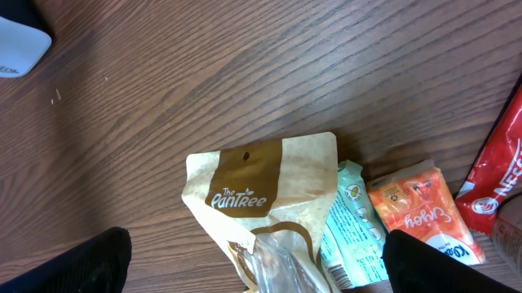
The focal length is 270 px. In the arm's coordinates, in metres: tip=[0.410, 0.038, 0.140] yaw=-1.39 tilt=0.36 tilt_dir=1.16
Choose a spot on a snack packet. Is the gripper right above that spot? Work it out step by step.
Snack packet: at (259, 194)
Spot straight below the gripper: (303, 162)
Offset right in the image ≈ -0.030 m
Offset up in the image ≈ -0.026 m
Image right, in the arm's axes = (cos(yaw), sin(yaw)) = (cos(-1.39), sin(-1.39)) = (0.180, -0.984)
Image up, in the arm's axes = (-sin(yaw), cos(yaw)) = (0.984, 0.180)
Move = offset right · image right + offset up · image up = -0.030 · (0.180, -0.984) + (-0.026) · (0.984, 0.180) = (-0.031, 0.025) m
Goal = tip + move = (0.410, 0.038) + (-0.031, 0.025) = (0.379, 0.063) m
Length of the move = √((-0.031)² + 0.025²) = 0.040 m
Lined up (within 0.02 m)? 0.040 ≥ 0.02, so no
